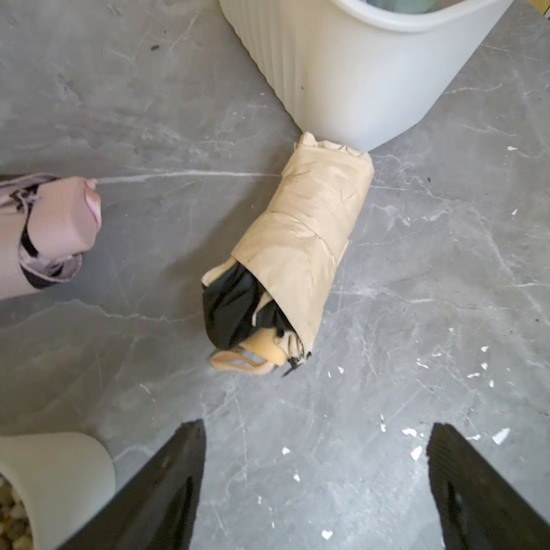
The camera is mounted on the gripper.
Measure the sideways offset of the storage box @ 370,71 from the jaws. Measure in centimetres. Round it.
Right 3 cm
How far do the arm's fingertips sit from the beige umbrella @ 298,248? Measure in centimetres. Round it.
Approx. 11 cm
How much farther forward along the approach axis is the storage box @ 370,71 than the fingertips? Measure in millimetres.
Approx. 140 mm
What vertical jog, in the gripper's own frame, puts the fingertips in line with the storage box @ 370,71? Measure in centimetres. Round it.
Up 10 cm
